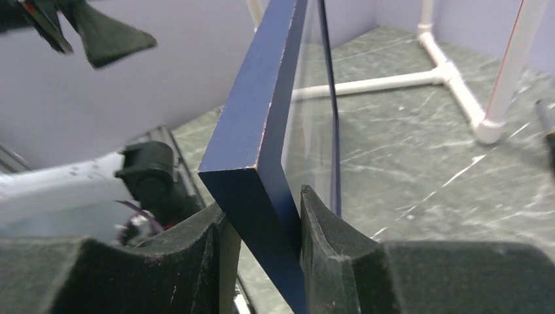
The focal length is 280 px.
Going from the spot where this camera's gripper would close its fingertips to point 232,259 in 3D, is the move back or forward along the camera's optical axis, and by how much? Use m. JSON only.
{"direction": "back", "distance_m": 0.037}

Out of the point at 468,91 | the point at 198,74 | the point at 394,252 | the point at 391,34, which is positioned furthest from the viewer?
the point at 391,34

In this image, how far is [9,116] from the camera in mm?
555

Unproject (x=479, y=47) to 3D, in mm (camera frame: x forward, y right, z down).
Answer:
(656, 460, -253)

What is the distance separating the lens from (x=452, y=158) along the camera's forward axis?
0.469m

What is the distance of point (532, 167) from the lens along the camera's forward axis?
1.410ft

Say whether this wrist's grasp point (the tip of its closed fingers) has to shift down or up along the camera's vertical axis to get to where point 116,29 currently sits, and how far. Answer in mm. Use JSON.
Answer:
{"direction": "up", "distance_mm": 166}

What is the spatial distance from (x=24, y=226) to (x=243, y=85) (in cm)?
48.6

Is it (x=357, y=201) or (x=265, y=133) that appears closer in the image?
(x=265, y=133)

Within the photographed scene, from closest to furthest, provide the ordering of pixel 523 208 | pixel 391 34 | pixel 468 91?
1. pixel 523 208
2. pixel 468 91
3. pixel 391 34

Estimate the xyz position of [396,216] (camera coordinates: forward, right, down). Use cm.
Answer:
(41.2, 16.6, 8.8)

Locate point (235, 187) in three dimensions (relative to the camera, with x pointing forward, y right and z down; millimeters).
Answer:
(90, -15, 10)

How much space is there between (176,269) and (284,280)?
0.088 m

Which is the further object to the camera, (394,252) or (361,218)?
(361,218)

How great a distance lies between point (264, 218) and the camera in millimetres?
100

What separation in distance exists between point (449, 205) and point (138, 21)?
657mm

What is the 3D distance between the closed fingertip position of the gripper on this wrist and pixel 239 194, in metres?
0.058

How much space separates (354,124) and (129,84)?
0.499m

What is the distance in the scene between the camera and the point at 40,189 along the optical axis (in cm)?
38.7

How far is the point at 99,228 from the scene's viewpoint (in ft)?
1.729

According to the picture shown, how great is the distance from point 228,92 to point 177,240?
0.718 metres

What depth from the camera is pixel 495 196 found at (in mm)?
410

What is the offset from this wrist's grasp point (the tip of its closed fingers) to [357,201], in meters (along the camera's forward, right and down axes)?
(0.294, 0.122, 0.053)

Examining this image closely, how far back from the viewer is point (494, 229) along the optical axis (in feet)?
1.239

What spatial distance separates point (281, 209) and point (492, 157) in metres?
0.490

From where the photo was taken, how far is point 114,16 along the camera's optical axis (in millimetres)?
548

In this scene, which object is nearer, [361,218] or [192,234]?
[192,234]
